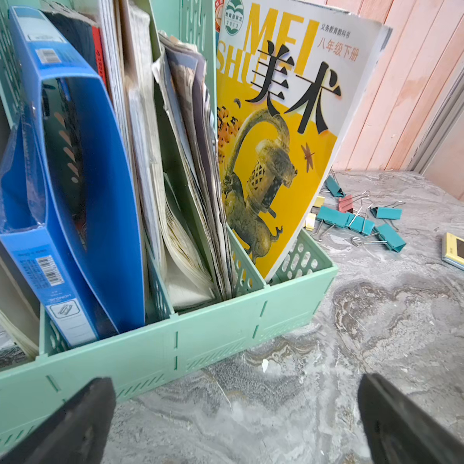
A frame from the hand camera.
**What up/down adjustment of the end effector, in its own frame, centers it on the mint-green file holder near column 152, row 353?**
down: 72 mm

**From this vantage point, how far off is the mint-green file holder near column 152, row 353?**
194 mm

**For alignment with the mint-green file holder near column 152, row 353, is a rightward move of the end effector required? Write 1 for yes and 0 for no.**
0

